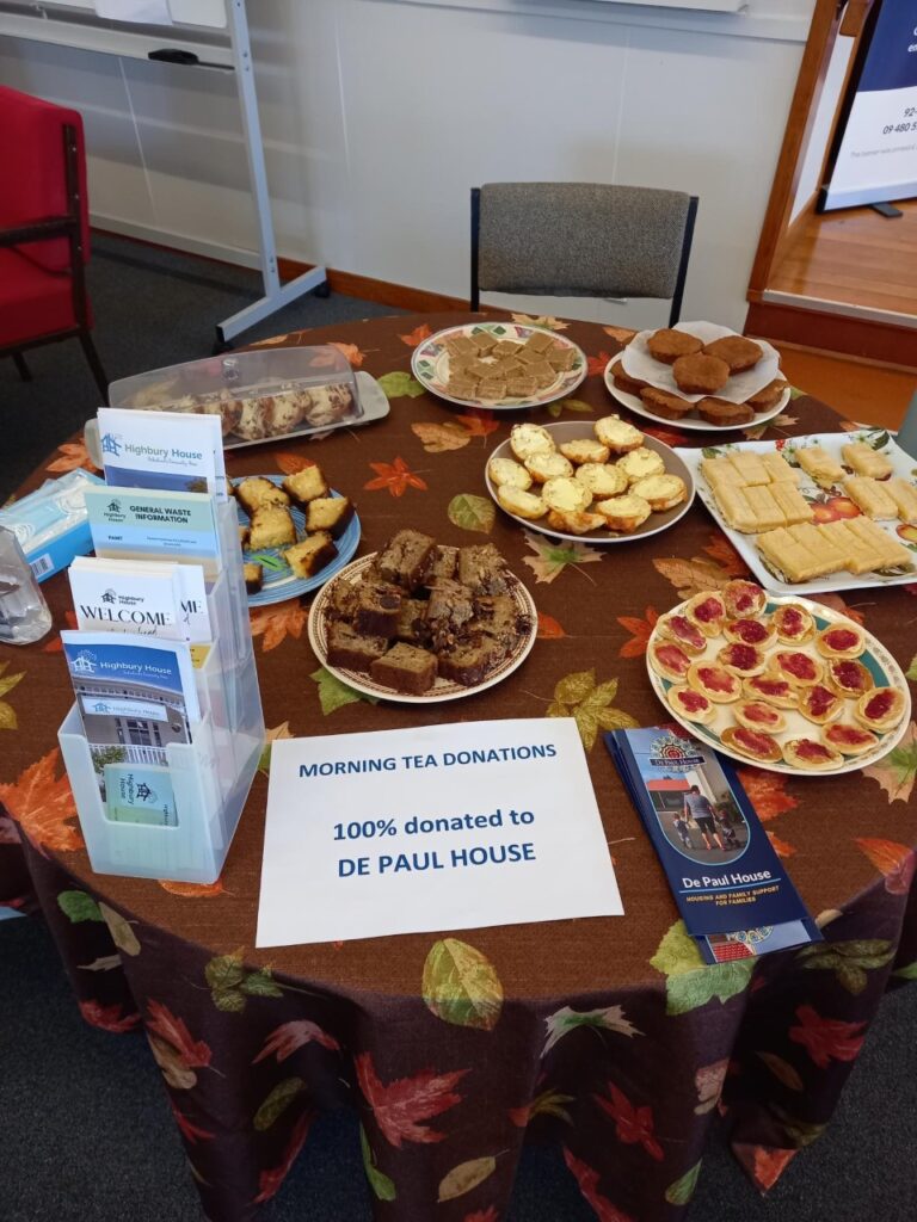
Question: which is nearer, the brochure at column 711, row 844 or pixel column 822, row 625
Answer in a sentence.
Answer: Between the brochure at column 711, row 844 and pixel column 822, row 625, the one closer to the camera is the brochure at column 711, row 844.

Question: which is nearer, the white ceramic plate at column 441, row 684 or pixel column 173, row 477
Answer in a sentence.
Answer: Between the white ceramic plate at column 441, row 684 and pixel column 173, row 477, the one closer to the camera is pixel column 173, row 477.

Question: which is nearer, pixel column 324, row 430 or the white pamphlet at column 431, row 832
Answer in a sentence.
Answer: Between pixel column 324, row 430 and the white pamphlet at column 431, row 832, the one closer to the camera is the white pamphlet at column 431, row 832.

